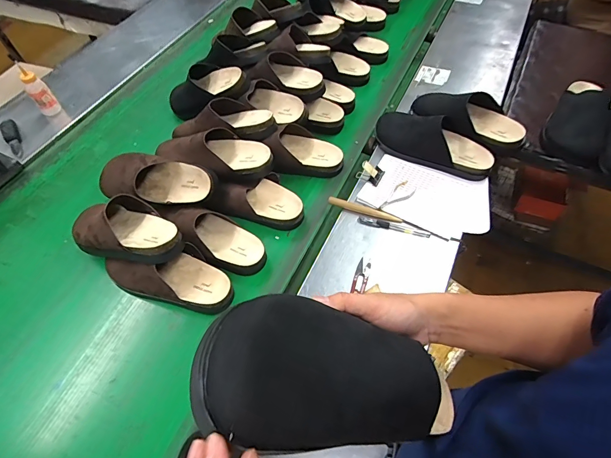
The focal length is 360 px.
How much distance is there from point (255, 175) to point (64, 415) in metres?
0.552

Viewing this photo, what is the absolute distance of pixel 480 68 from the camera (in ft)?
3.320

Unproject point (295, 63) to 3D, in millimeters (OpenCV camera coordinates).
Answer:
(-26, -432, 936)

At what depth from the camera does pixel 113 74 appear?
112.8cm

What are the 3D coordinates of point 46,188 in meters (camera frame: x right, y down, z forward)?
(-0.617, -0.095, 0.852)

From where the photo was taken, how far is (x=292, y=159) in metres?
0.817

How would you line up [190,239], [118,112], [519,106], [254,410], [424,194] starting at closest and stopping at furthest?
[254,410] → [190,239] → [424,194] → [519,106] → [118,112]

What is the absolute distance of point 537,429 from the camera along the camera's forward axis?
258mm

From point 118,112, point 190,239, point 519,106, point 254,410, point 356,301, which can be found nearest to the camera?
point 254,410

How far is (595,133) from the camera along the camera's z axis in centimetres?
77.1

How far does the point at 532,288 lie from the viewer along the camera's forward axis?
4.575ft

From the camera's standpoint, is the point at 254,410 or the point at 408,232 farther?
the point at 408,232

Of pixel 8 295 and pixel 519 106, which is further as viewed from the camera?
pixel 519 106

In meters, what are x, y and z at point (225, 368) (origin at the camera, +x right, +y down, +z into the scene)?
(-0.049, 0.086, 0.219)

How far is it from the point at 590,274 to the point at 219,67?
1.503m

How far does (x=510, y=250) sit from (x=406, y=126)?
89.4cm

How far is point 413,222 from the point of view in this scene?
750 mm

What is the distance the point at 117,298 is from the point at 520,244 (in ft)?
4.692

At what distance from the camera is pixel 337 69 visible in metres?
1.024

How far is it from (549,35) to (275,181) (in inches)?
36.11

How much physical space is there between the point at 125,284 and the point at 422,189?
2.103 feet

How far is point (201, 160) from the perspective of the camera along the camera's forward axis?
0.754m

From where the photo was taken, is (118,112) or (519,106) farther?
(118,112)
